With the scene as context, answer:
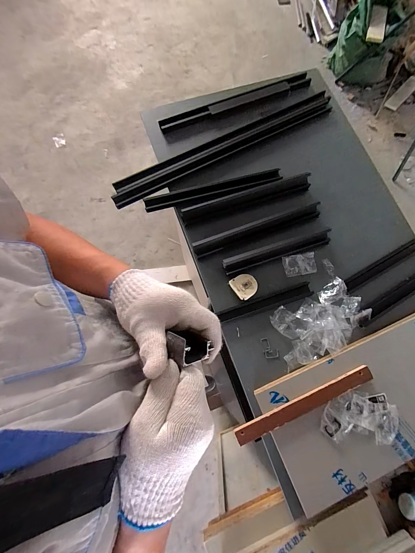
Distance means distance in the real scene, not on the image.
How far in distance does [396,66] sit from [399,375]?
2516mm

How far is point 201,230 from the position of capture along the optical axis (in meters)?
0.736

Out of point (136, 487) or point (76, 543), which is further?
point (136, 487)

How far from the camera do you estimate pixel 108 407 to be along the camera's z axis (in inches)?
8.00

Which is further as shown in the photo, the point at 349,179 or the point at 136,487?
the point at 349,179

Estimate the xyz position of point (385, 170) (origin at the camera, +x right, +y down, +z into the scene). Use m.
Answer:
(1.259, -0.732, 1.635)

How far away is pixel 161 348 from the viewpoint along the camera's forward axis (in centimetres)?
24.5

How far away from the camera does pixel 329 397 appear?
1.683 feet

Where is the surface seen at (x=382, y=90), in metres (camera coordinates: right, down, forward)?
(1.391, -1.444, 1.884)

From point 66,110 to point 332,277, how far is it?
2377mm

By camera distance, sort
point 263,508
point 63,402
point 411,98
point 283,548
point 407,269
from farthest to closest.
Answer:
point 411,98 > point 407,269 > point 263,508 > point 283,548 > point 63,402

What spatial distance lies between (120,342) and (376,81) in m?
2.687

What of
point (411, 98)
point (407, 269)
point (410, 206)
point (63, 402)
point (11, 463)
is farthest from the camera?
point (411, 98)

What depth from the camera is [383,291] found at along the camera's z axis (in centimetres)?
64.2

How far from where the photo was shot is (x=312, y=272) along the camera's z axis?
66.6 centimetres

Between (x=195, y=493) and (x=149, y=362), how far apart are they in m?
1.284

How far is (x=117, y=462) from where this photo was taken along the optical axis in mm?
172

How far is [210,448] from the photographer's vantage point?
1.171 metres

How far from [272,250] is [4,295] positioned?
58.8 centimetres

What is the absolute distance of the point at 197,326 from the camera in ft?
0.898

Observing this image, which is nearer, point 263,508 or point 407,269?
point 263,508

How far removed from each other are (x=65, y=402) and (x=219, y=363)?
1175 mm

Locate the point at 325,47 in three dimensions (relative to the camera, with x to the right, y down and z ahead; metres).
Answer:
(1.000, -1.887, 2.072)
